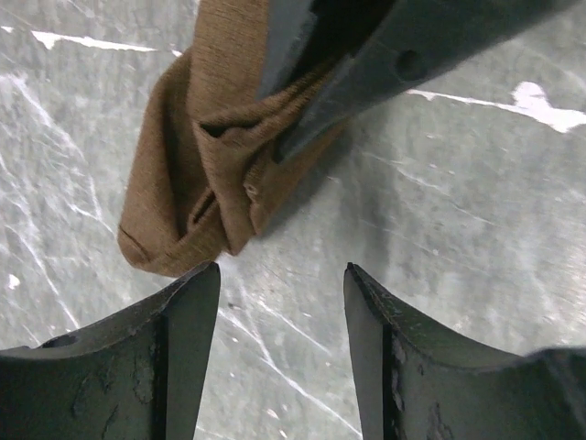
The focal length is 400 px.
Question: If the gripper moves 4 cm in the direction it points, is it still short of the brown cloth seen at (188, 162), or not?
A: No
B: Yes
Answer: B

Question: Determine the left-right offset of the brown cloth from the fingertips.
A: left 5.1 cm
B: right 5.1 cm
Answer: A

